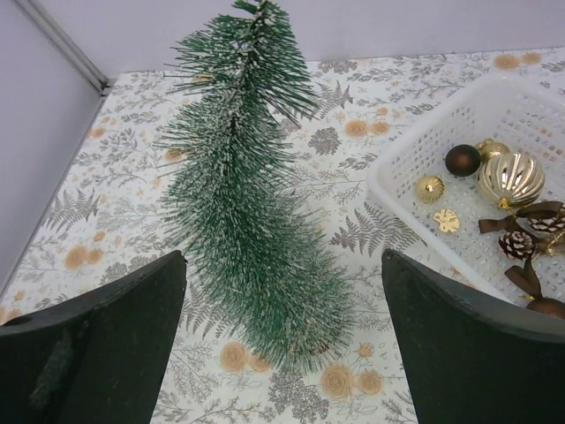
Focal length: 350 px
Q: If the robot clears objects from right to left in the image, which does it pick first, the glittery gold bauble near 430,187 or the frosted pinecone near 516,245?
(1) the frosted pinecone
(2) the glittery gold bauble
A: 1
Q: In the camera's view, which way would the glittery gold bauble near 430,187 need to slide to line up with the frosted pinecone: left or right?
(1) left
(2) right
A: 2
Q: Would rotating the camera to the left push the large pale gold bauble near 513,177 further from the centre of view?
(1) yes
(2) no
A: 1
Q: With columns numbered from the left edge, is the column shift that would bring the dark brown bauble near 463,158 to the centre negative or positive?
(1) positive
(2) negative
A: 2
